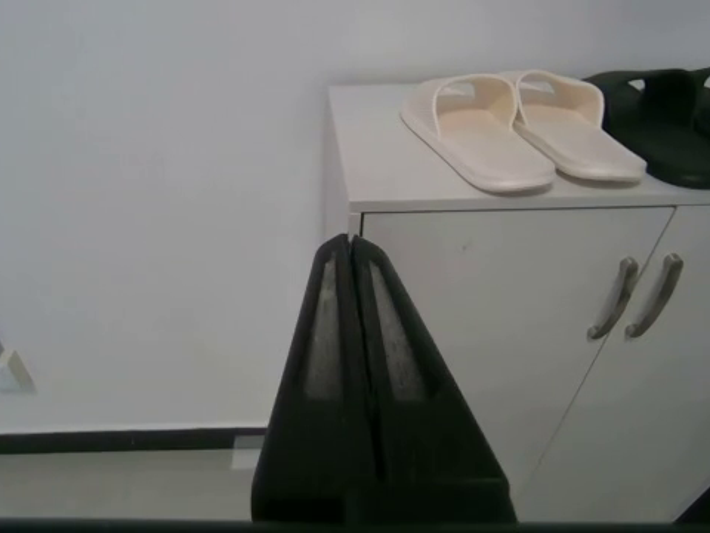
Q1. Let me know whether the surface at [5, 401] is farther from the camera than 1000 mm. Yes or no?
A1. No

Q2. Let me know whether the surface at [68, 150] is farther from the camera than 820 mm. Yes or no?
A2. No

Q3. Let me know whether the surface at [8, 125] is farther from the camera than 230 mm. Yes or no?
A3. Yes

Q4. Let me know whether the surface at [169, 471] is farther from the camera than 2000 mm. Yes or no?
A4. No

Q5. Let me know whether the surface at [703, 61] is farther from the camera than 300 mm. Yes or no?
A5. Yes

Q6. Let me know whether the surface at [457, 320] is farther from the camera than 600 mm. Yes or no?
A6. No

